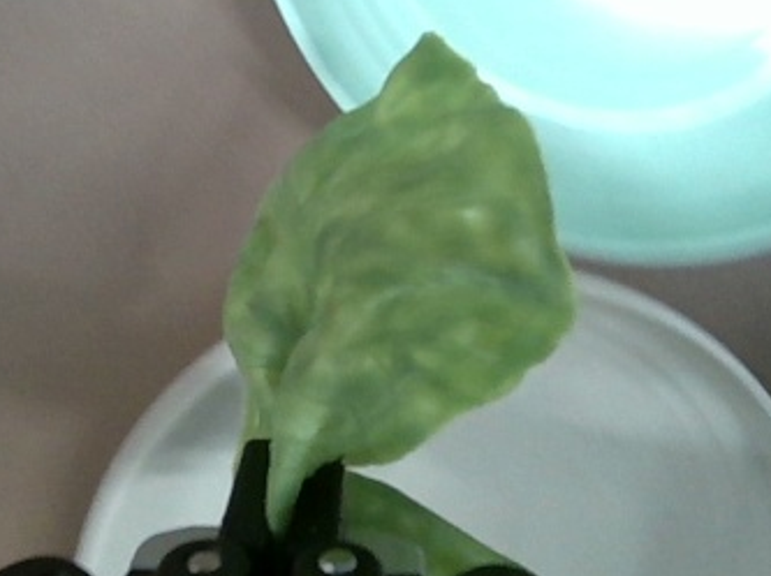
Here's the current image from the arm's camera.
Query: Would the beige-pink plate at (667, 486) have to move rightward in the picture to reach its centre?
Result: no
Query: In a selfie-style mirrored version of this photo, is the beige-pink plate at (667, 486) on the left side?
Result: yes
